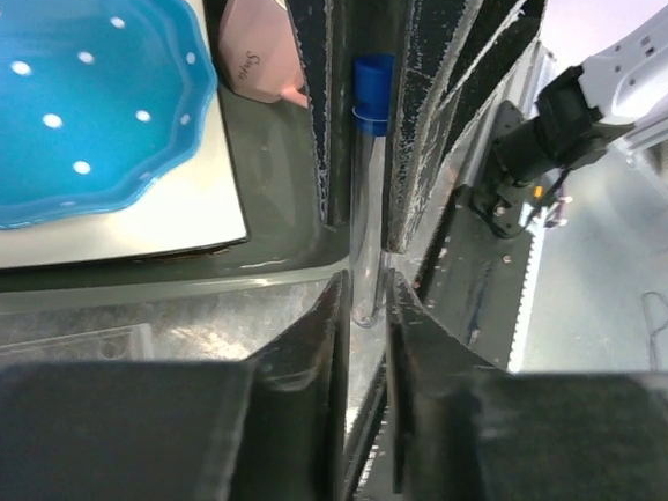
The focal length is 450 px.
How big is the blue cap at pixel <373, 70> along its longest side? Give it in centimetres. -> 1.8 centimetres or so.
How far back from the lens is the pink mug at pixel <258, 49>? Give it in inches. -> Its depth is about 12.4 inches.
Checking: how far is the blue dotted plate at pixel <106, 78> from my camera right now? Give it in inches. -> Maybe 10.4 inches.
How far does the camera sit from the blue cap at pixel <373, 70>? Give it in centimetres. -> Looks like 10.1 centimetres.
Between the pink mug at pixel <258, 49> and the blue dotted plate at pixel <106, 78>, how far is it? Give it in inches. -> 3.9 inches or so.
